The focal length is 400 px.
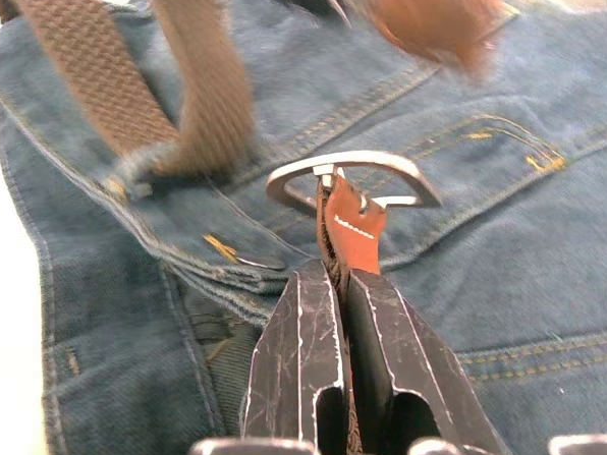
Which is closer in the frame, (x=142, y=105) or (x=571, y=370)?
(x=571, y=370)

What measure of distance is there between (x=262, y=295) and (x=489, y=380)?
8.5 centimetres

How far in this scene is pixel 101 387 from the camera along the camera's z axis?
0.434 feet

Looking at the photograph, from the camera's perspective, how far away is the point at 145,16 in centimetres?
20.4

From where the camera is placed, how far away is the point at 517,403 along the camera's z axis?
0.13m

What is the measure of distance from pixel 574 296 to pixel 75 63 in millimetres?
217

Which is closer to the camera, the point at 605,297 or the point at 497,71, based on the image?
the point at 605,297

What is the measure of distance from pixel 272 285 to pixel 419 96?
0.13 m

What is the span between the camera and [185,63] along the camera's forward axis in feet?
0.47

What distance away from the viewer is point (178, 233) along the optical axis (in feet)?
0.47

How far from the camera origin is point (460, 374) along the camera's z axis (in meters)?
0.06

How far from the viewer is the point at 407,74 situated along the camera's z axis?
8.08 inches

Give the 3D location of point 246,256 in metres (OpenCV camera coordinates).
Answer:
(-0.020, 0.010, 0.142)

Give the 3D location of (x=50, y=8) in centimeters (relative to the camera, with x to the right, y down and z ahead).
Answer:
(-10.2, -8.9, 16.1)

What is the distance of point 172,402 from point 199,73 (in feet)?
0.38

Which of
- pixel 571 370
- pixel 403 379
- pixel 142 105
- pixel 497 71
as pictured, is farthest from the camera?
pixel 497 71

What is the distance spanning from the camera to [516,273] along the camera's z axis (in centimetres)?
15.2

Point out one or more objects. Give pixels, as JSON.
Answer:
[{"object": "buckle", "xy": [352, 175]}]
